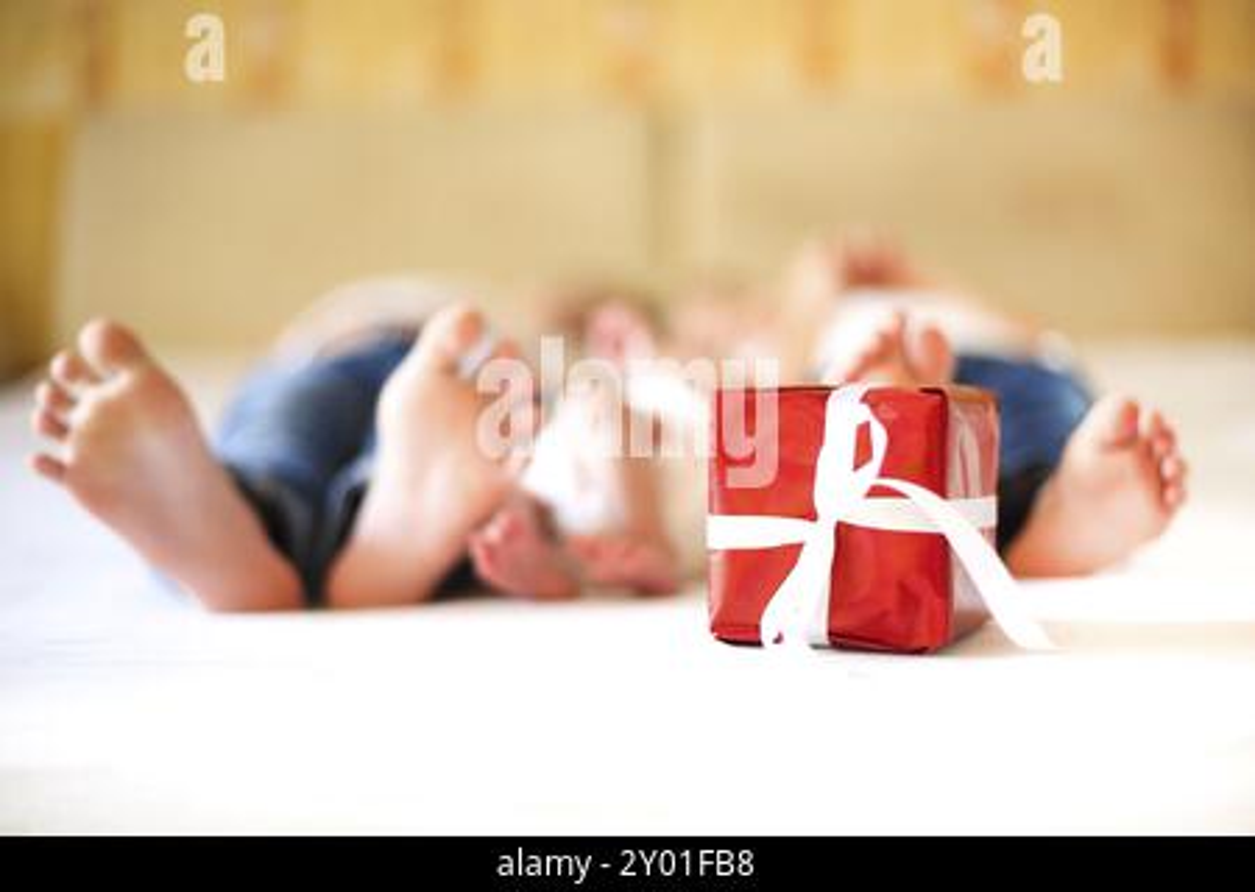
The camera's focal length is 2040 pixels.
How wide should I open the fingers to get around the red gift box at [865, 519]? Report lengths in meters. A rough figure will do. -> 0.12 m
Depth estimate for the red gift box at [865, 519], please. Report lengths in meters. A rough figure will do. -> 0.92 m
